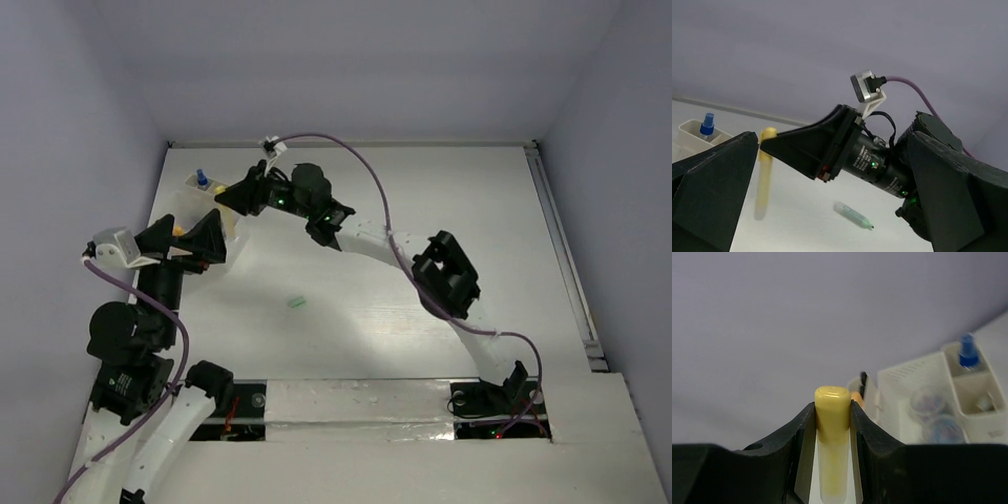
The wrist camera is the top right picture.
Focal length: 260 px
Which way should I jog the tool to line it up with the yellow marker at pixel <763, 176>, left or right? Left
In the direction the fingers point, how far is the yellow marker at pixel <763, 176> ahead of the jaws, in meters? 0.056 m
